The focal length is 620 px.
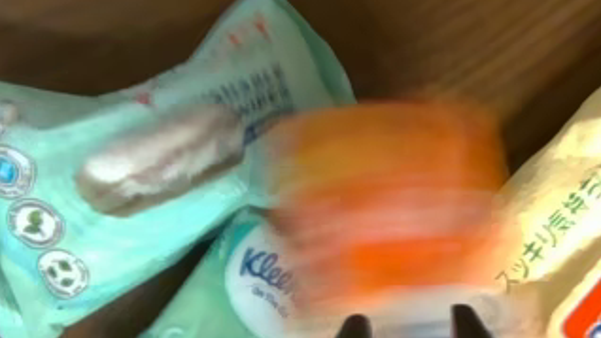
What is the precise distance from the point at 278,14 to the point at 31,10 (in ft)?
0.294

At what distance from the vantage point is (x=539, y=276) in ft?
0.577

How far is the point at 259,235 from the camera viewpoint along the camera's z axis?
17.7 centimetres

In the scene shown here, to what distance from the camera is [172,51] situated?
21.4cm

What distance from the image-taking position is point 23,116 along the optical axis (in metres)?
0.176

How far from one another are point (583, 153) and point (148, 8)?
5.94 inches

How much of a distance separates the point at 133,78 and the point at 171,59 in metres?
0.014

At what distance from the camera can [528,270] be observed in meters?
0.177

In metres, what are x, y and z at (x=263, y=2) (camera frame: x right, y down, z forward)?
(-0.010, -0.049, 0.181)

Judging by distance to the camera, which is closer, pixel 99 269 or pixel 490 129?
pixel 99 269

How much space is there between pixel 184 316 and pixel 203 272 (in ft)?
0.041

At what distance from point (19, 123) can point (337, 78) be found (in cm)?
8.7

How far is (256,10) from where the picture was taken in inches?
7.13

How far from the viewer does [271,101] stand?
17.5 cm

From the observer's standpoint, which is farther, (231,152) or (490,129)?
(490,129)

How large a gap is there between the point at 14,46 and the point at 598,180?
19.2 centimetres

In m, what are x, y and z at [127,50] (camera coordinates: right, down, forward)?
(-0.057, -0.040, 0.214)

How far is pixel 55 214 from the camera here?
175 mm

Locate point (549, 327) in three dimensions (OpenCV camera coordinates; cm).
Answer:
(7.2, 4.6, 17.0)

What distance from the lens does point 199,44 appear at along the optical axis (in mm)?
214

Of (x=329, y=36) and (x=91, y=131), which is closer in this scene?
(x=91, y=131)
